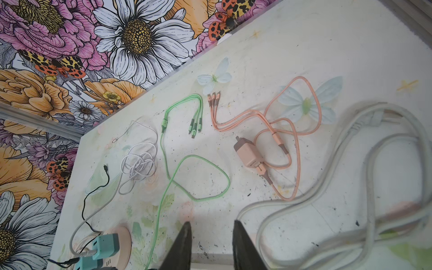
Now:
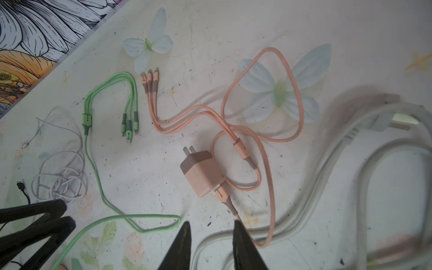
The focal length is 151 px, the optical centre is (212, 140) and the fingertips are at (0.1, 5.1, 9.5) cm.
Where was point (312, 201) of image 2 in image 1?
[329, 174]
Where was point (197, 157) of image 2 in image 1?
[246, 140]
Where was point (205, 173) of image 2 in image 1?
[251, 149]
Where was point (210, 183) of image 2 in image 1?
[255, 156]
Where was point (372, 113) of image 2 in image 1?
[367, 111]
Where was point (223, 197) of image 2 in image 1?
[262, 171]
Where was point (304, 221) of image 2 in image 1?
[324, 189]
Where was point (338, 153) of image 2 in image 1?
[347, 140]
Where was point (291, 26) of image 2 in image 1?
[314, 66]
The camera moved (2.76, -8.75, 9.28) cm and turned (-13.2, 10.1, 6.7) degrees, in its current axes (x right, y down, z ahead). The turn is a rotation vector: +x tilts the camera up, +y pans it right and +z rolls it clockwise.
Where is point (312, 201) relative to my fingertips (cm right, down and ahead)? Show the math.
In image 1: (329, 174)
Lens distortion: small
Without the rotation = (329, 174) rotated by (13.2, -10.1, -6.7) degrees = (291, 126)
Disparity in y = 126 − 201 = -75 px
Pixels from centre = 126 − 140 = -14 px
Depth = (focal length × move down − pixels from centre × move ahead) / disparity = (151 × (-8.75) − (-14) × 9.28) / (-75) = (-1321.25 − (-129.92)) / (-75) = -1191.33 / (-75) = 15.9 cm
Right of the camera ≈ 10.6 cm
Down from the camera ≈ 6.0 cm
Offset = (right, down, depth) − fingertips = (10.6, 6.0, 15.9) − (0.1, 5.1, 9.5) = (10.5, 0.9, 6.4) cm
Between the fingers? no
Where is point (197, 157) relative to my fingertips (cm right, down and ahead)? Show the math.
In image 1: (246, 140)
Lens distortion: small
Without the rotation = (246, 140) rotated by (13.2, -10.1, -6.7) degrees = (217, 103)
Disparity in y = 103 − 157 = -54 px
Pixels from centre = 103 − 140 = -37 px
Depth = (focal length × move down − pixels from centre × move ahead) / disparity = (151 × (-8.75) − (-37) × 9.28) / (-54) = (-1321.25 − (-343.36)) / (-54) = -977.89 / (-54) = 18.1 cm
Right of the camera ≈ -1.7 cm
Down from the camera ≈ 1.8 cm
Offset = (right, down, depth) − fingertips = (-1.7, 1.8, 18.1) − (0.1, 5.1, 9.5) = (-1.8, -3.3, 8.6) cm
Between the fingers? no
